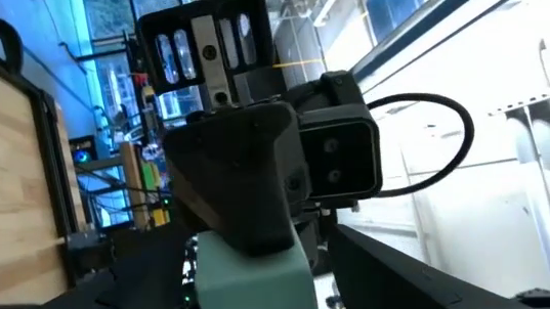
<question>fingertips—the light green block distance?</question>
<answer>The light green block is 2.5 cm away.</answer>
